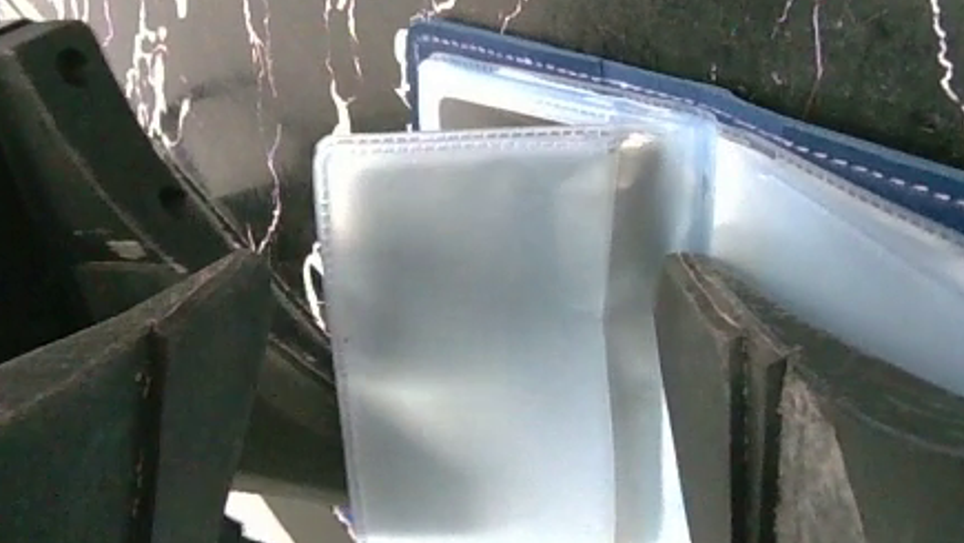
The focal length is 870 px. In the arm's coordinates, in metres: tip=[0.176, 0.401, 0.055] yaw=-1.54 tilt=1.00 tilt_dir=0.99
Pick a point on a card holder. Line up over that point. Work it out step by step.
Card holder: pixel (495, 258)
Going straight down, the gripper lands at: (461, 266)
Error right in the picture ≈ 0.003 m
Error up in the picture ≈ 0.001 m
Picture right, in the arm's axes = (cos(yaw), sin(yaw)) = (cos(-1.54), sin(-1.54)) = (0.031, -1.000)
Picture up, in the arm's axes = (-sin(yaw), cos(yaw)) = (1.000, 0.031)
Move = error right × picture right + error up × picture up = 0.003 × (0.031, -1.000) + 0.001 × (1.000, 0.031) = (0.001, -0.003) m
New position = tip + move = (0.176, 0.401) + (0.001, -0.003) = (0.177, 0.398) m
Distance to move = √(0.001² + (-0.003)²) = 0.003 m
Lined up before the move (within 0.02 m)? 0.003 < 0.02, so yes
